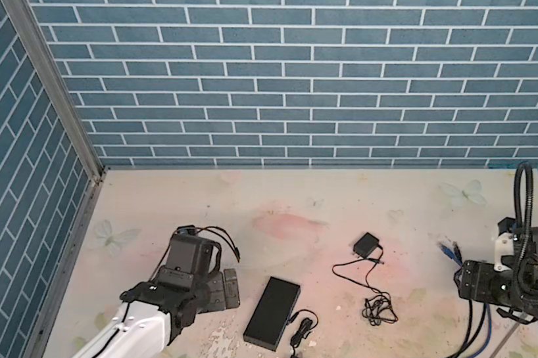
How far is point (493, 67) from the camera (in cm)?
105.6
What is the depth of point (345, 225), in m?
1.136
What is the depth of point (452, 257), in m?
1.061
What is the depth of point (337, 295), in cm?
100.6
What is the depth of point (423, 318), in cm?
97.7
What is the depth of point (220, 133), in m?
1.201
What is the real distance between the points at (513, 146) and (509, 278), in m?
0.591
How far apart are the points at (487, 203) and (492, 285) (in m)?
0.437
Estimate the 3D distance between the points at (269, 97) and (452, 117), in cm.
43.8
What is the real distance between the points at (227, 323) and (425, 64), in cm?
68.8
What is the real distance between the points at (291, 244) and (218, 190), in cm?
25.2
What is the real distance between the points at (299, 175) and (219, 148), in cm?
21.6
